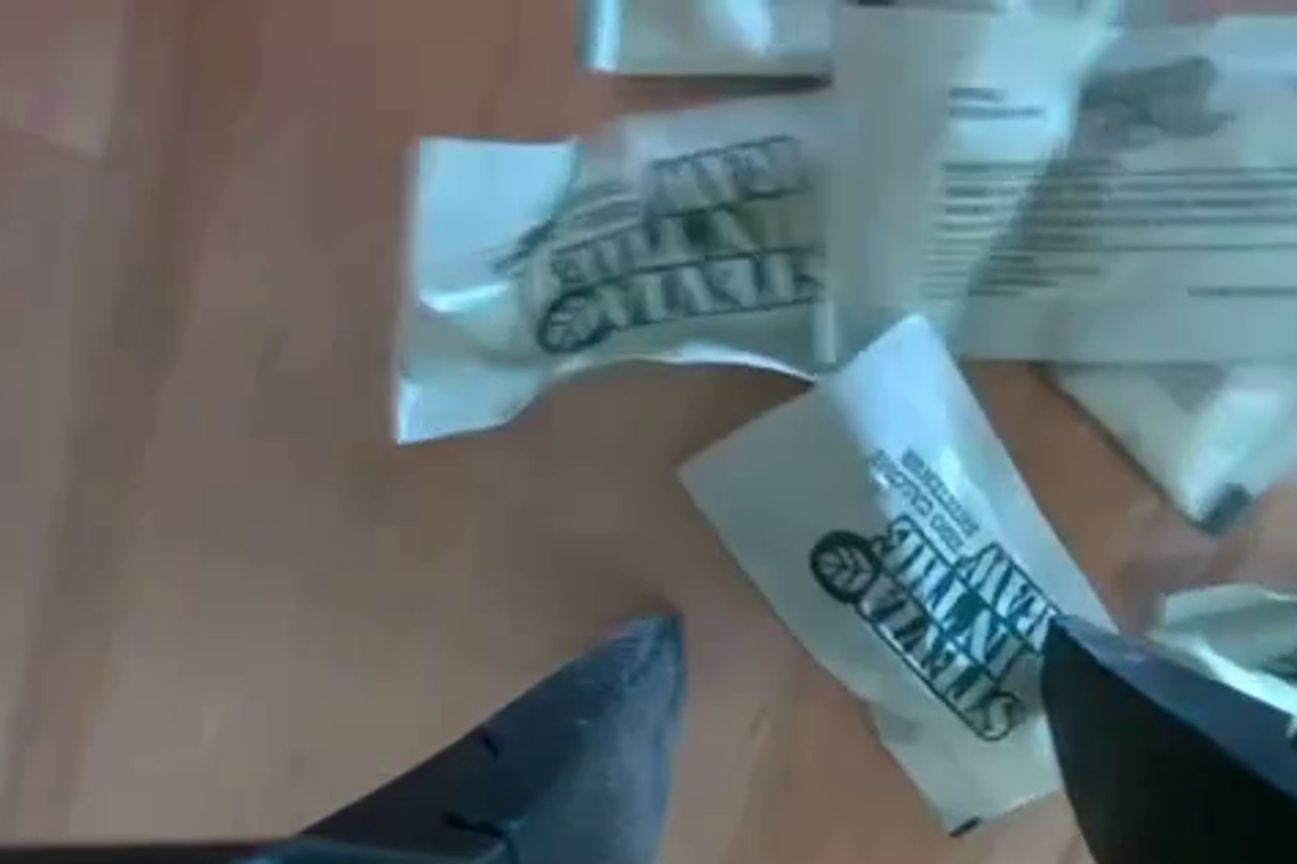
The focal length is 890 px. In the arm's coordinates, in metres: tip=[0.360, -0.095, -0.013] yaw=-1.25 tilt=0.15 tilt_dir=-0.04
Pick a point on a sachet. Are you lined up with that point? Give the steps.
Sachet: pixel (930, 629)
Going straight down, the gripper lands at: (870, 648)
Gap right in the picture ~ 0.007 m
Gap up in the picture ~ 0.004 m
Picture right, in the arm's axes = (cos(yaw), sin(yaw)) = (cos(-1.25), sin(-1.25)) = (0.315, -0.949)
Picture up, in the arm's axes = (-sin(yaw), cos(yaw)) = (0.949, 0.315)
Move = gap right * picture right + gap up * picture up = 0.007 * (0.315, -0.949) + 0.004 * (0.949, 0.315) = (0.006, -0.005) m
New position = tip + move = (0.360, -0.095) + (0.006, -0.005) = (0.366, -0.100) m
Distance to move = sqrt(0.006**2 + (-0.005)**2) = 0.008 m
Lined up (within 0.02 m)? 0.008 < 0.02, so yes
